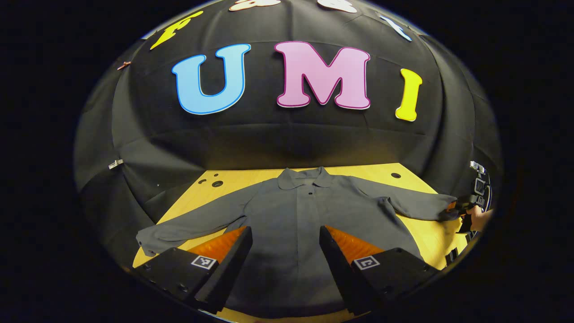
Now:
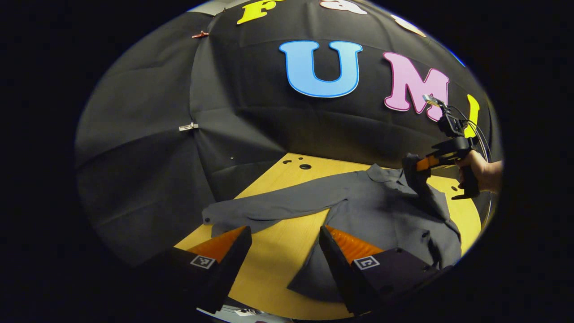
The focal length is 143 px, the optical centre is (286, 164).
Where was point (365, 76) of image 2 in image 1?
[255, 78]
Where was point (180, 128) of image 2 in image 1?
[110, 166]
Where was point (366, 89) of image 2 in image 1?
[257, 92]
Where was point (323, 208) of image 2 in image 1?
[219, 227]
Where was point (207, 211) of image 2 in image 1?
[138, 236]
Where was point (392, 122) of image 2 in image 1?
[291, 121]
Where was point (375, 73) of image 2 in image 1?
[266, 72]
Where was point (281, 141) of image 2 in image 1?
[195, 161]
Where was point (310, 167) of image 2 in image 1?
[222, 183]
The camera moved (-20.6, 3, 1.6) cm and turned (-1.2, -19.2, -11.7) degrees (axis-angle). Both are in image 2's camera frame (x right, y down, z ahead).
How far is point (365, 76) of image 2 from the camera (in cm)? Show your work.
Same point in image 1: (255, 78)
Lens distortion: too large to triangulate
Estimated depth ≈ 38.0 cm
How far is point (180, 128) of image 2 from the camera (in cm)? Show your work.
Same point in image 1: (110, 166)
Lens distortion: too large to triangulate
Estimated depth ≈ 49.3 cm
